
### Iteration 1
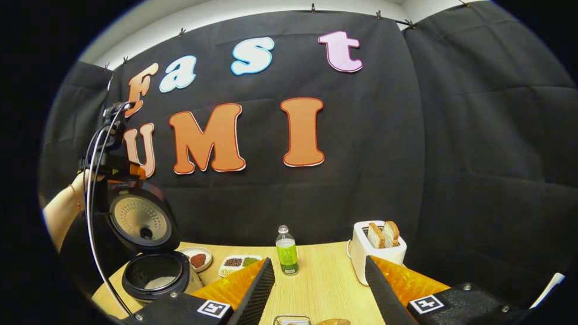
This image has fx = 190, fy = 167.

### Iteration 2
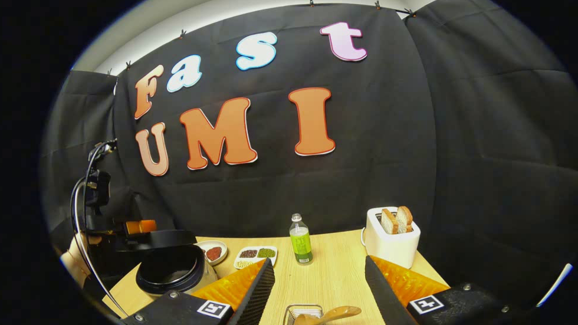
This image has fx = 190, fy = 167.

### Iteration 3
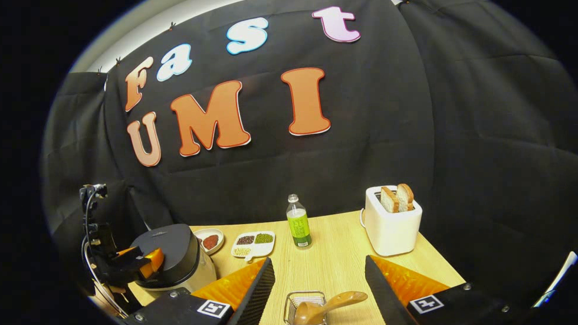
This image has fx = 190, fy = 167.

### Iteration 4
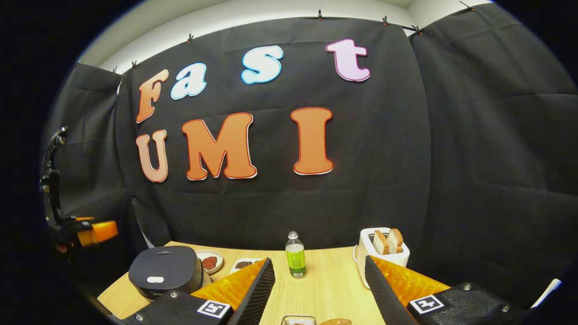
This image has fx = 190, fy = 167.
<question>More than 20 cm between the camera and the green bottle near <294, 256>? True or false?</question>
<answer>True</answer>
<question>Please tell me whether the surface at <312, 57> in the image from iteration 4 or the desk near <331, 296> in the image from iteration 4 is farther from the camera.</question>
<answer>The surface at <312, 57> in the image from iteration 4, it's more distant.</answer>
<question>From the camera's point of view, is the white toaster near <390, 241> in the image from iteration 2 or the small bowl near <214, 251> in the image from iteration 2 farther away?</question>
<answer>The small bowl is deeper.</answer>
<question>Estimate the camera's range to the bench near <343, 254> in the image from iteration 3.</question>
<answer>Roughly 44.3 cm.</answer>
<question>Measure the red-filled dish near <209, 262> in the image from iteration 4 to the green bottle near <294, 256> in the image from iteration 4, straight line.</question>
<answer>Around 38.4 cm.</answer>
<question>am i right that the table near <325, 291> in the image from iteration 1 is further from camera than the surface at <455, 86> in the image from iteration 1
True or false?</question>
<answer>False</answer>
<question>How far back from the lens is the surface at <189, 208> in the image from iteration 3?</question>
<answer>Approximately 84.2 cm.</answer>
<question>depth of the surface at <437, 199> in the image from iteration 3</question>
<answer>62.2 cm or so.</answer>
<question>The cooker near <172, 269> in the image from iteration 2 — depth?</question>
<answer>It's 44.0 cm away.</answer>
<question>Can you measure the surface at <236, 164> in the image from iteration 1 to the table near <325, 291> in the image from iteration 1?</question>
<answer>~59.7 cm</answer>
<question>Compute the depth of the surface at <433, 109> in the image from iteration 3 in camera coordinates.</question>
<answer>Looks like 60.1 cm.</answer>
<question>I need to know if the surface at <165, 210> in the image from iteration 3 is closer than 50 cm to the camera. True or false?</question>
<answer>False</answer>
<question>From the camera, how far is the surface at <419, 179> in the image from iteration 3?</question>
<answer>68.6 cm, roughly.</answer>
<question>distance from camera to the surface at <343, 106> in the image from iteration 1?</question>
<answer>The surface at <343, 106> in the image from iteration 1 sits about 68.8 cm away.</answer>
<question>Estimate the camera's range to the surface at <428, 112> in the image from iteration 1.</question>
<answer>It's about 63.6 cm away.</answer>
